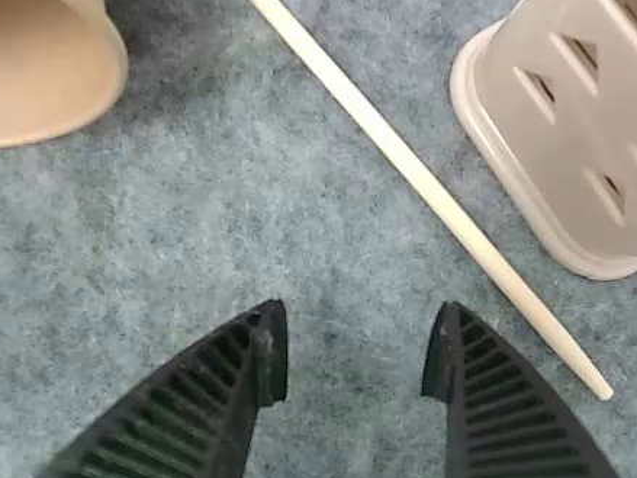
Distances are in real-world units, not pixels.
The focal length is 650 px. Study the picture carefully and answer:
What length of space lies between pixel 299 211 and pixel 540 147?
0.191 ft

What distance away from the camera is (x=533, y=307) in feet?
0.508

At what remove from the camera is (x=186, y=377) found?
10.4 centimetres

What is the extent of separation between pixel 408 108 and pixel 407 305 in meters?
0.050

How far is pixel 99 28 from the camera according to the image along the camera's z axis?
113mm

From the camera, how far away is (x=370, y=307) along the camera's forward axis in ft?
0.499

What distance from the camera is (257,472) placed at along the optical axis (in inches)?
5.56

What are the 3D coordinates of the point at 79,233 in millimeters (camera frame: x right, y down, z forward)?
(-52, -1, 145)

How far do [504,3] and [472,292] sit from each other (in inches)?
3.12

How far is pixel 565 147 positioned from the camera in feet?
0.466

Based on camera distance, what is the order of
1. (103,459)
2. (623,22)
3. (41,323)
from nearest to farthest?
(103,459), (623,22), (41,323)

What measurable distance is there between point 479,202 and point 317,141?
0.142 feet

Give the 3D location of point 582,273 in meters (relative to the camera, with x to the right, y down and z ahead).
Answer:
(0.066, 0.009, 0.161)

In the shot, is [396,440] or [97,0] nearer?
[97,0]

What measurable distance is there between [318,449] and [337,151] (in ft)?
0.225

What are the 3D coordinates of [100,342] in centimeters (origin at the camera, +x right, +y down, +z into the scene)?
(-4.6, 2.2, 14.2)

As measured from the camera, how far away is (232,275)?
149mm

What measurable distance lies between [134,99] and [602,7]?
10.1 centimetres

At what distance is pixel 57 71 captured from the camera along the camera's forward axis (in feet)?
0.473

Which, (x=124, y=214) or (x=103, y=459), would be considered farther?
(x=124, y=214)

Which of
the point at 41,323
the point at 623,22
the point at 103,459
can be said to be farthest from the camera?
the point at 41,323

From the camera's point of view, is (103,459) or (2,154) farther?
(2,154)

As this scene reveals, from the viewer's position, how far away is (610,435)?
15.6 cm
